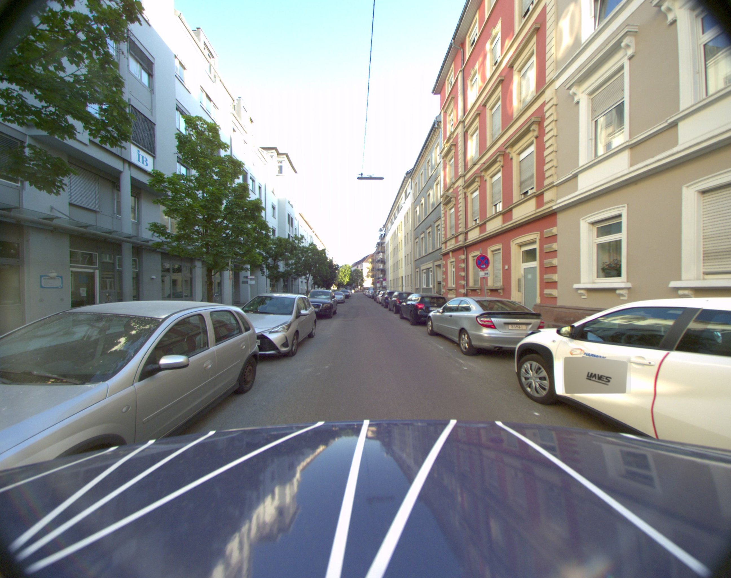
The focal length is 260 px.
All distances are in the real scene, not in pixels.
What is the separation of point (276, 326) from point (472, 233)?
13.0 metres

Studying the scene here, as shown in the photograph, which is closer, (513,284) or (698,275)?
(698,275)

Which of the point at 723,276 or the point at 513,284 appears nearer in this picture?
the point at 723,276

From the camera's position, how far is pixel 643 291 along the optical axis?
6.12m

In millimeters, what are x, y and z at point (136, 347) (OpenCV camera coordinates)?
(-2131, 515, 2377)

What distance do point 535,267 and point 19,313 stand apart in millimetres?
17255

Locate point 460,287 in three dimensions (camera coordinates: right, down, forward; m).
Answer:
(6.04, -0.27, 16.65)

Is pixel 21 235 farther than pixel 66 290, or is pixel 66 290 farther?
pixel 66 290

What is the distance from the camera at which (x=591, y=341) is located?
2.77 meters

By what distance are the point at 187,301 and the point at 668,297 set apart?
64.3 ft

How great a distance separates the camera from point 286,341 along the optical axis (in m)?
5.93

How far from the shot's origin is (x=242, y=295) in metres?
24.1

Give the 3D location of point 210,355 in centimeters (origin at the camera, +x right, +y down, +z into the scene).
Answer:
(-196, 80, 322)

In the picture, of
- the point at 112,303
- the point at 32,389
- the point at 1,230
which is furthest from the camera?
the point at 112,303

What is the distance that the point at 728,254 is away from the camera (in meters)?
4.83

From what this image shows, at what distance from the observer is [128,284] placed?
33.7ft

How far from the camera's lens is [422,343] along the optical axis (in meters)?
8.13

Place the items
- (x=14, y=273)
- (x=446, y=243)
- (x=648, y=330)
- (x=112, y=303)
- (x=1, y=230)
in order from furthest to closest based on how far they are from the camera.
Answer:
(x=446, y=243) → (x=112, y=303) → (x=14, y=273) → (x=1, y=230) → (x=648, y=330)

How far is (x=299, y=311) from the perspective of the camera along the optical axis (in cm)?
732

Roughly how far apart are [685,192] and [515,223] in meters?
5.61

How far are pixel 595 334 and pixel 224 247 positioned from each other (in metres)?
10.3

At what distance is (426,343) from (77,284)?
14.7 metres

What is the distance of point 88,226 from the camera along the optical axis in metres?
9.62
